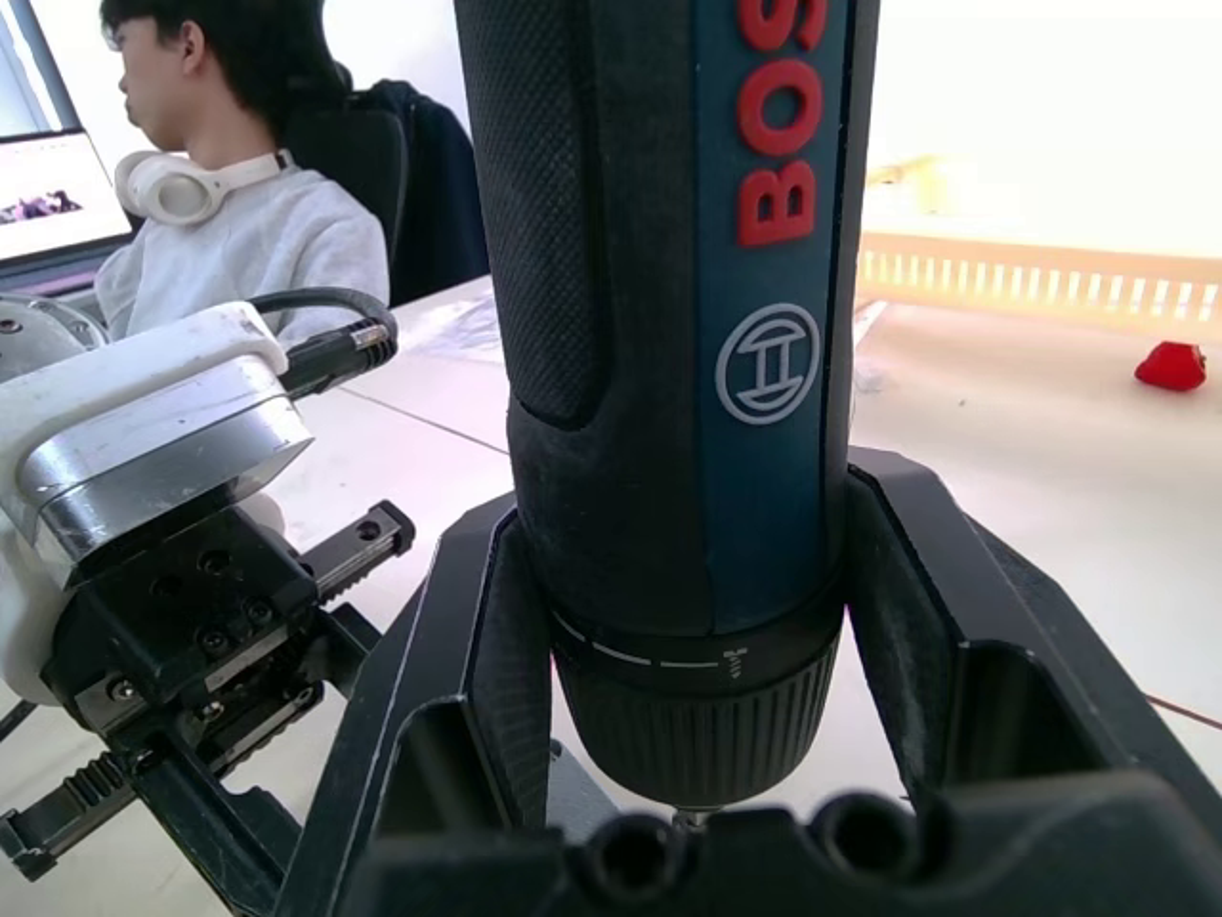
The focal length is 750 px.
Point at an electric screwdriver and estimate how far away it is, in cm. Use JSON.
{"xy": [673, 144], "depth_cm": 5.8}
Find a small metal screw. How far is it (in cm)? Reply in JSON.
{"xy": [121, 688], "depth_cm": 14.6}
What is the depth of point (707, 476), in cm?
6.8
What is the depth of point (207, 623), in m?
0.15
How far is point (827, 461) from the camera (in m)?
0.07
